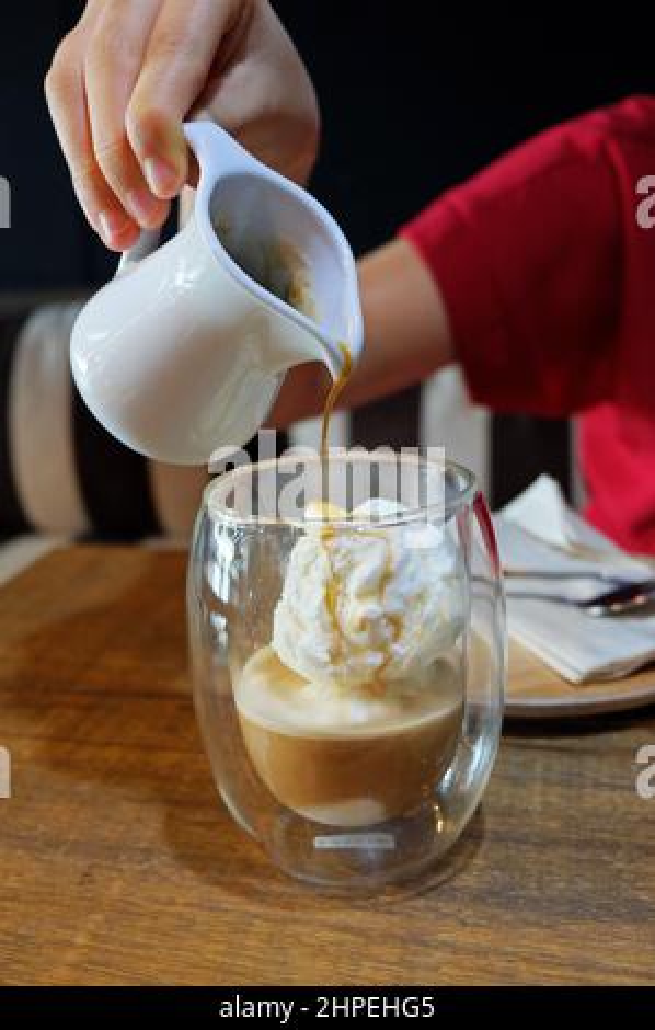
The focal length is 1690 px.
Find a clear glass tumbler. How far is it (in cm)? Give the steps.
Location: (347, 658)
Edges: (338, 456), (360, 886)
Apparent size = sqrt((360 - 338)^2 + (886 - 456)^2) = 431 px
Real size: about 11.2 cm
Depth = focal length * real size / apparent size = 1690 * 11.2 / 431 = 43.9 cm
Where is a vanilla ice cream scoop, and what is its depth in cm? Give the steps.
Location: (369, 601)
Edges: (272, 645), (458, 559)
Apparent size = sqrt((458 - 272)^2 + (645 - 559)^2) = 205 px
Real size: about 5.2 cm
Depth = focal length * real size / apparent size = 1690 * 5.2 / 205 = 42.9 cm
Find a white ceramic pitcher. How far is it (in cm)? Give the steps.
Location: (215, 312)
Edges: (119, 439), (307, 193)
Apparent size = sqrt((307 - 119)^2 + (439 - 193)^2) = 310 px
Real size: about 8.0 cm
Depth = focal length * real size / apparent size = 1690 * 8.0 / 310 = 43.6 cm
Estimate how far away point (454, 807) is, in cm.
45.0
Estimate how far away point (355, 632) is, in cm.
42.5
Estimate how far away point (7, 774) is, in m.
0.489
